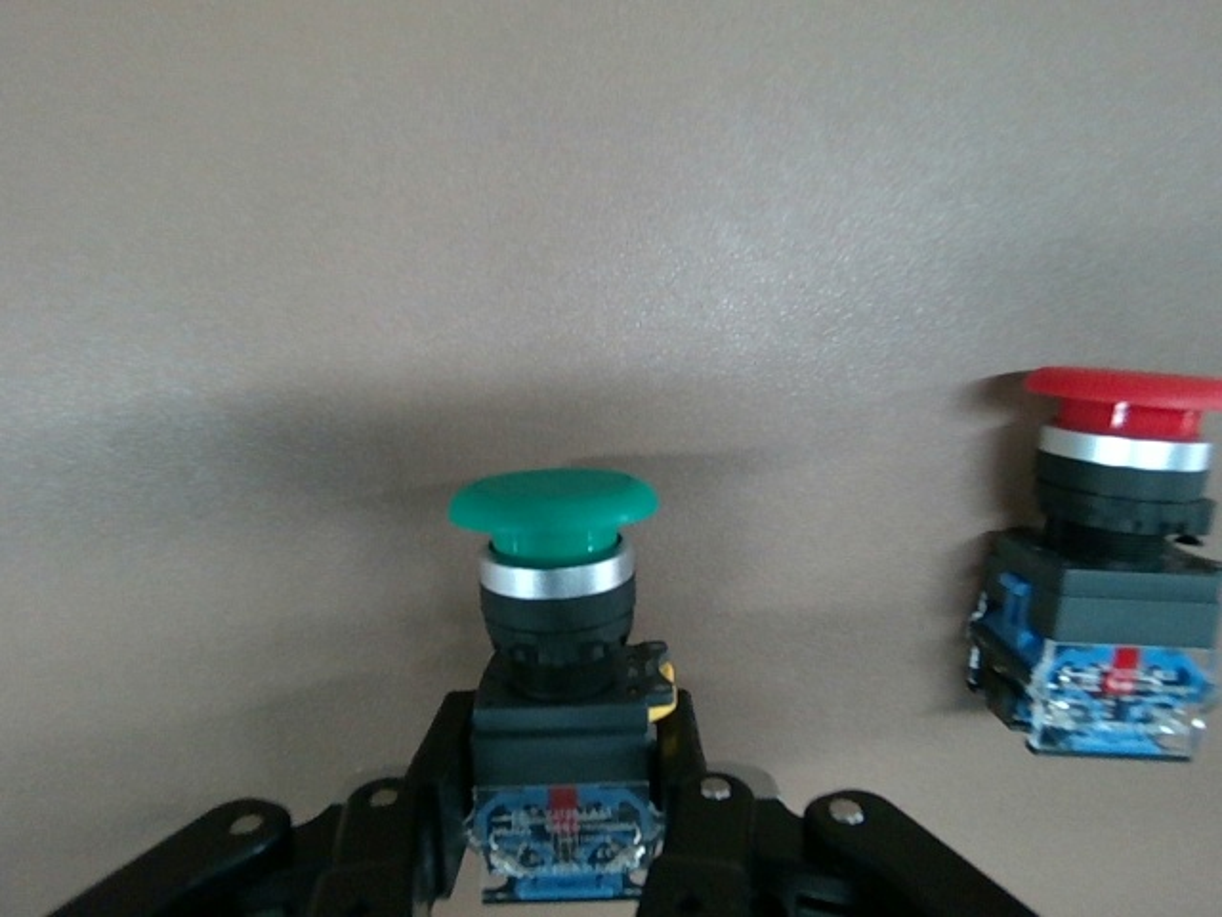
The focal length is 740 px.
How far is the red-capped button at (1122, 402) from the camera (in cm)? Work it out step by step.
Actual size: about 1.2 cm
Edge pixels: (1120, 433), (1125, 370)
Size in the image = sqrt((1125 - 1120)^2 + (433 - 370)^2) = 63 px
Depth = focal length * actual size / size in the image = 740 * 1.2 / 63 = 14.1 cm
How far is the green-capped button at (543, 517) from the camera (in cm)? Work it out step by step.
Actual size: about 3.5 cm
Edge pixels: (449, 517), (648, 517)
Size in the image = 648 - 449 = 199 px
Depth = focal length * actual size / size in the image = 740 * 3.5 / 199 = 13.0 cm
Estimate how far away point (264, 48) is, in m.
0.152
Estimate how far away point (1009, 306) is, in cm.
16.1
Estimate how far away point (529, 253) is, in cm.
15.8
